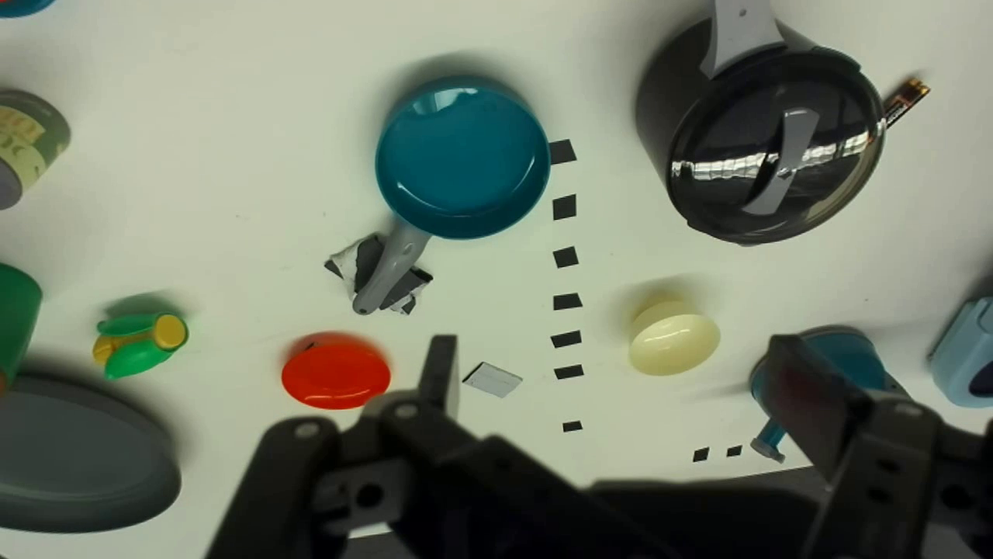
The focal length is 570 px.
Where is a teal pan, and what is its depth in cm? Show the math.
Pixel: (466, 155)
Edges: (387, 119), (460, 238)
Size in the image = √((460 - 387)² + (238 - 119)²) = 140 px
Real size ≈ 9.8 cm
Depth = focal length × real size / size in the image = 570 × 9.8 / 140 = 39.9 cm
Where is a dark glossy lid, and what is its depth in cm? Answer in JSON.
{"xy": [783, 159], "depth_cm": 30.5}
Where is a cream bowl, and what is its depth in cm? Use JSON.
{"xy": [674, 338], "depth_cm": 50.7}
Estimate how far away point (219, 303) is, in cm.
46.1
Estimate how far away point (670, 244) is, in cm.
47.0
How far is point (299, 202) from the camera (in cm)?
40.4
